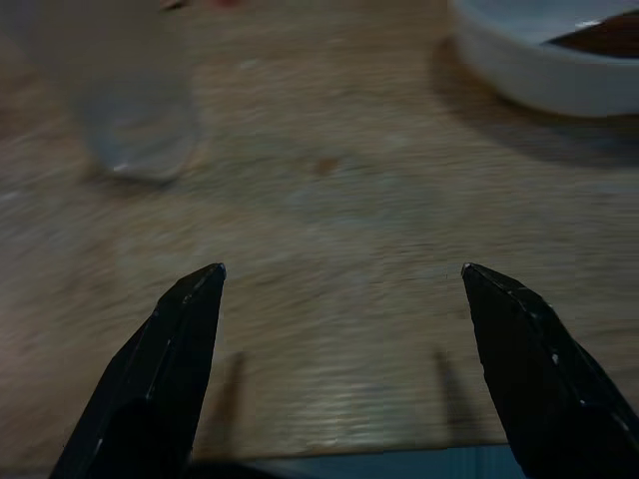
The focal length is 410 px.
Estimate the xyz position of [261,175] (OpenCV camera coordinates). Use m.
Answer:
(-0.031, -0.032, 0.212)

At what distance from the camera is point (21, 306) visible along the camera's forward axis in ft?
0.546

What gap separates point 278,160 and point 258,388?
12.1 centimetres

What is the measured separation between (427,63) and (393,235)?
0.492ft

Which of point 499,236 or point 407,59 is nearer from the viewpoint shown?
point 499,236

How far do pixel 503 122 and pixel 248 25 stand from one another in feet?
0.677

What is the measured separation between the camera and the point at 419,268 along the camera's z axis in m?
0.174

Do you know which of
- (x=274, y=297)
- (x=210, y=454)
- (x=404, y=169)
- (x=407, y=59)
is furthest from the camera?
(x=407, y=59)

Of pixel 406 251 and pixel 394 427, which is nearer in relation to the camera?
pixel 394 427

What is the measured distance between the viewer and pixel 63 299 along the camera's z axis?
0.553 ft

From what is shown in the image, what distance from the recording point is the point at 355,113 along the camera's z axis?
0.794 feet

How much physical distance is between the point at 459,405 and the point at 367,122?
0.523 feet

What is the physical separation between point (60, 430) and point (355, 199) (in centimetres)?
14.9

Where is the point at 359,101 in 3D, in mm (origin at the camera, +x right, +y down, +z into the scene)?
(24, -83, 249)

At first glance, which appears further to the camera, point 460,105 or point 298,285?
point 460,105

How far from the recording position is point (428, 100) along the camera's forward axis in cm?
24.7

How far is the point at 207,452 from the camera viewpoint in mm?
134

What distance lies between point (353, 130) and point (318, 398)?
15.0 centimetres

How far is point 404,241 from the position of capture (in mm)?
183

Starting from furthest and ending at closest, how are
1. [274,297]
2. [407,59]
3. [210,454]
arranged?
[407,59]
[274,297]
[210,454]

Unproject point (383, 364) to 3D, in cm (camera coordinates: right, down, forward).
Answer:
(2.3, 4.7, 15.0)

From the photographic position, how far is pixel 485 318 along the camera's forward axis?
0.318 feet

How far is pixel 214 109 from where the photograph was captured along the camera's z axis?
0.248 metres
